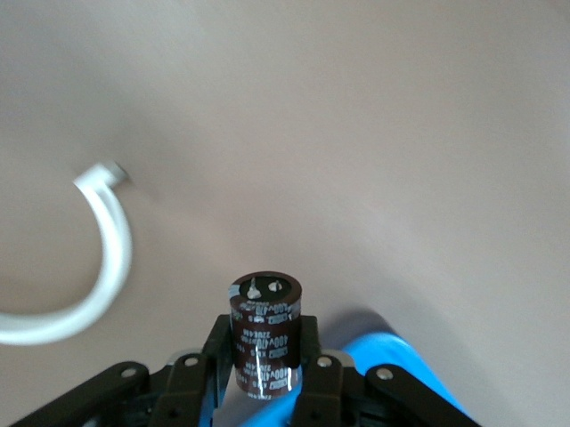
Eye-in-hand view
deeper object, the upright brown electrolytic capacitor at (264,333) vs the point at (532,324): the point at (532,324)
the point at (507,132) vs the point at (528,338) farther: the point at (528,338)
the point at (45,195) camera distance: 27 cm
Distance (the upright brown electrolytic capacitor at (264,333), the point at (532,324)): 36 cm
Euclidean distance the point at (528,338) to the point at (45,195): 48 cm
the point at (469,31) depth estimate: 28 cm
